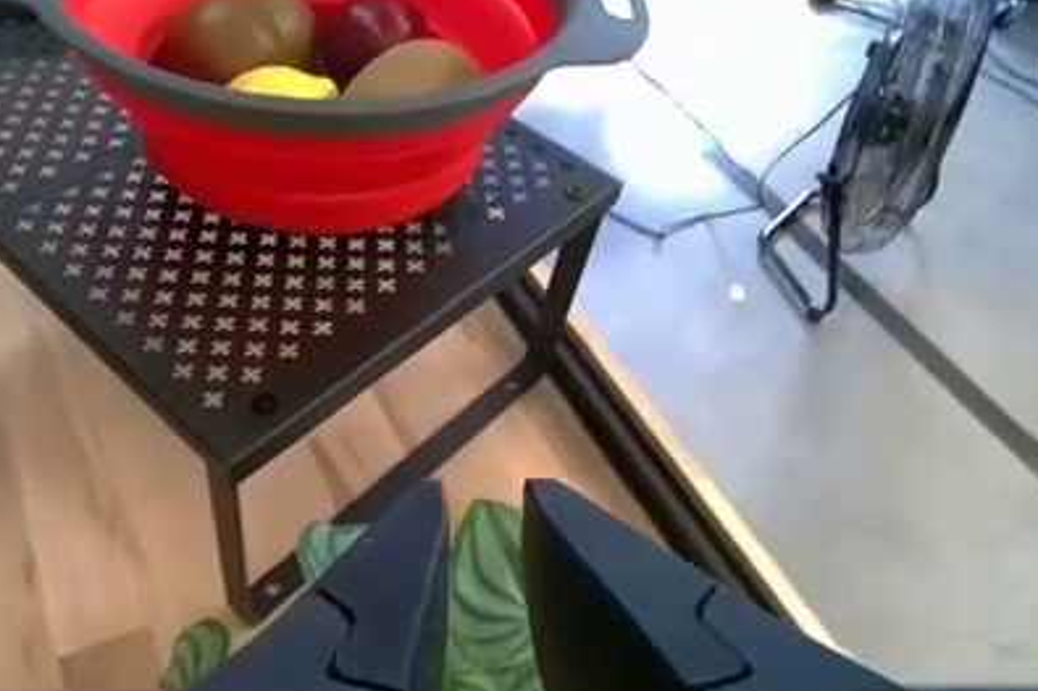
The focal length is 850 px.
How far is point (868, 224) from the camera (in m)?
1.774
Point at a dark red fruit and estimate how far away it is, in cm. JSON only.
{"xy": [377, 22], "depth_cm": 35.5}
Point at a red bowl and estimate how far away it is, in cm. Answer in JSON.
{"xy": [321, 48], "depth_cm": 36.4}
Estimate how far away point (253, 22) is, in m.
0.343
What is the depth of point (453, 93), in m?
0.254
